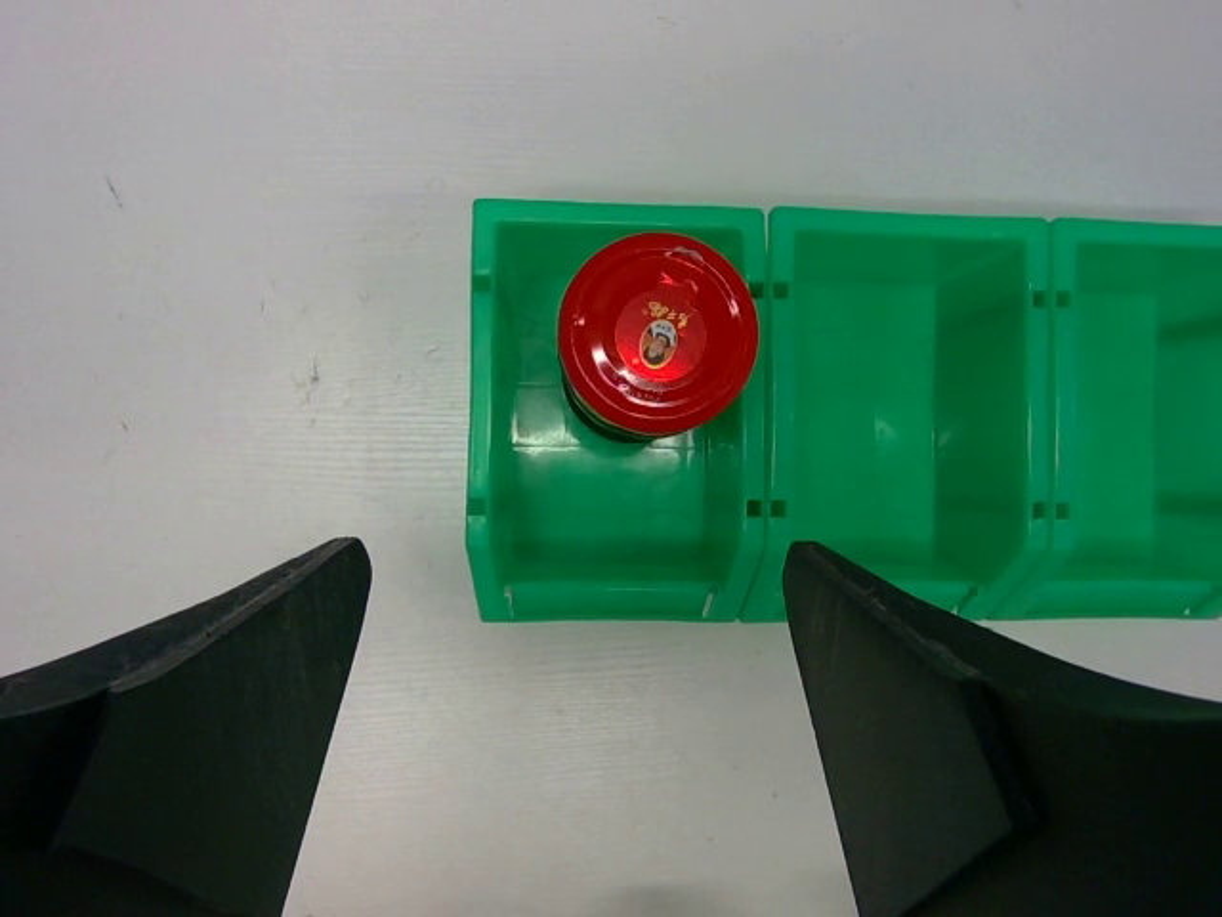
Query: how wide would u say the red-capped jar located at (659, 325) is
Result: Around 6.5 cm
Query: What's the distance to the green tray located at (978, 411) from the camera position?
Result: Around 34.5 cm
